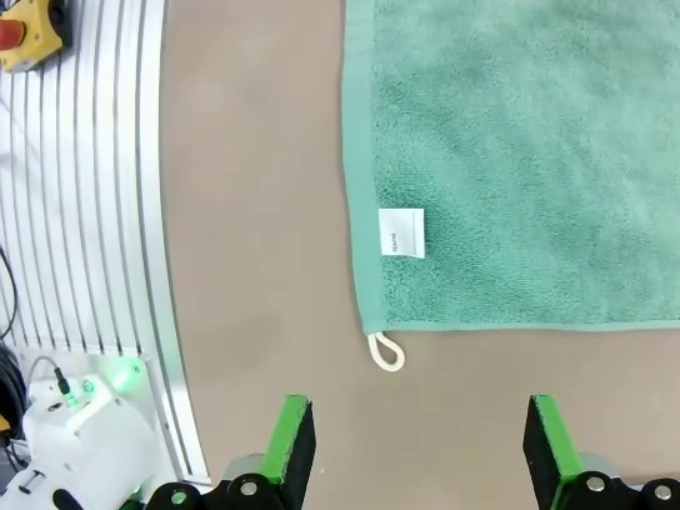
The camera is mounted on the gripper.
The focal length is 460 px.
Between the white label near <401, 224> and the green towel near <584, 143>, the distance is 5 in.
The white label lies at roughly 11 in from the camera.
The real-world width of the white label is close to 1 in.
The z-distance from the camera to the green towel near <584, 143> is 11 in.
